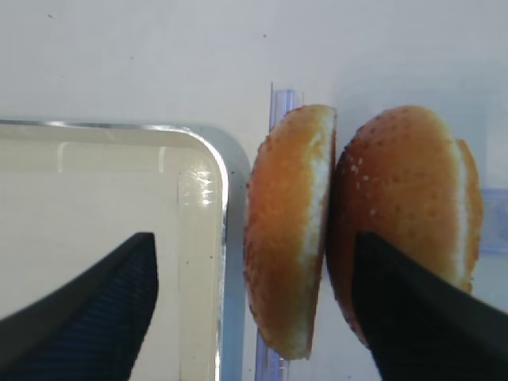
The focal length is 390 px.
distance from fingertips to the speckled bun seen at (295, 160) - 1.3 inches
